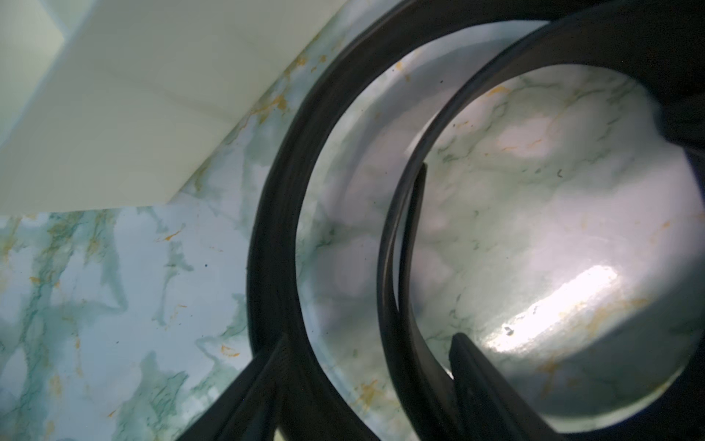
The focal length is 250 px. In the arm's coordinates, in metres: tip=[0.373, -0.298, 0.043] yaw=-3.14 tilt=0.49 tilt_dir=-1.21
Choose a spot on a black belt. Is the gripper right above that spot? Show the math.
Black belt: at (632, 46)
Spot straight below the gripper: (373, 314)
Gap right in the image: about 0.097 m
Gap up in the image: about 0.105 m
Image right, in the arm's axes = (cos(yaw), sin(yaw)) = (cos(-3.14), sin(-3.14)) = (-1.000, -0.002)
Image up, in the arm's axes = (-sin(yaw), cos(yaw)) = (0.002, -1.000)
Move = gap right * image right + gap up * image up = 0.097 * (-1.000, -0.002) + 0.105 * (0.002, -1.000) = (-0.097, -0.105) m
Target = tip + move = (0.373, -0.298) + (-0.097, -0.105) = (0.276, -0.403) m
Length of the move = sqrt((-0.097)^2 + (-0.105)^2) = 0.143 m
Lined up (within 0.02 m)? 0.143 >= 0.02, so no
